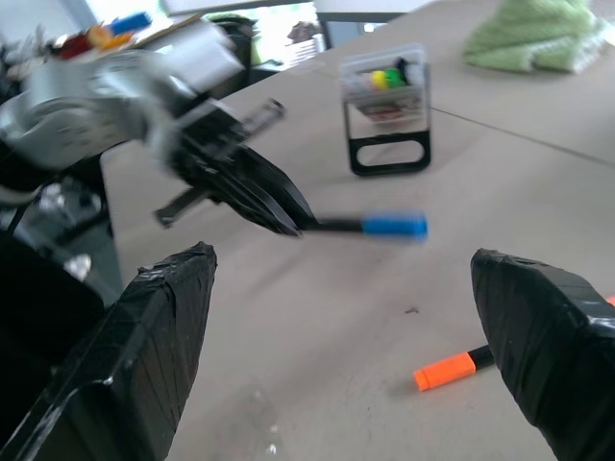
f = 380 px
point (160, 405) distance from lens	0.07 meters.
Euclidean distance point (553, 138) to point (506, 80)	0.14 meters.
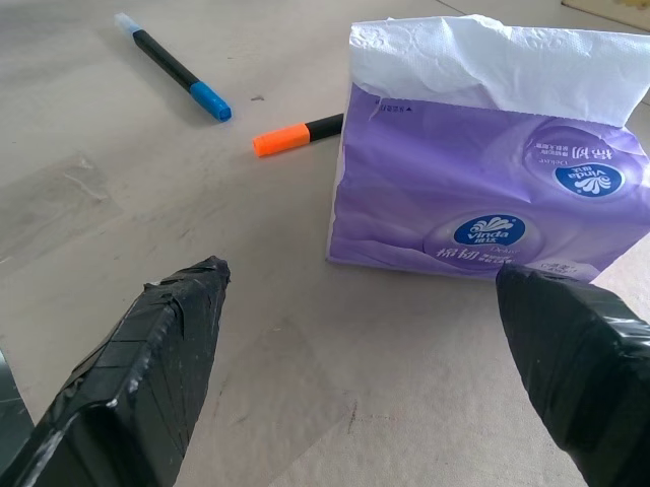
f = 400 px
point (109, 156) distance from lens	0.22 meters.
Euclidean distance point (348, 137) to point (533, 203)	0.06 meters.
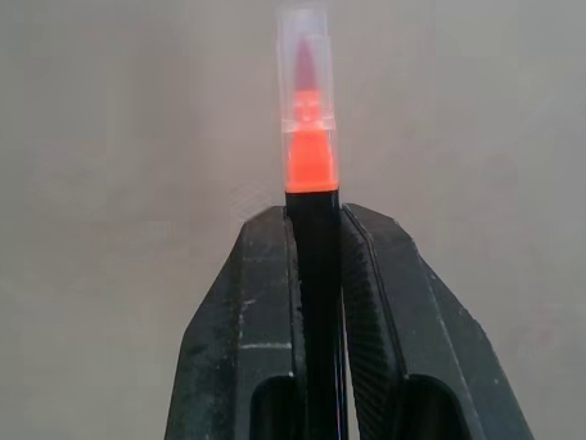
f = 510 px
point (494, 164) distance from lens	0.13 meters.
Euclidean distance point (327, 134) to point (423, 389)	0.05 meters.
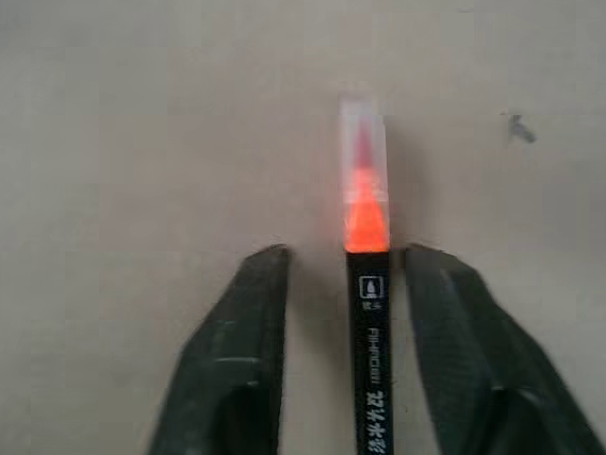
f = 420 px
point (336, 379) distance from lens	0.11 meters.
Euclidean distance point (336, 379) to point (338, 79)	0.07 meters.
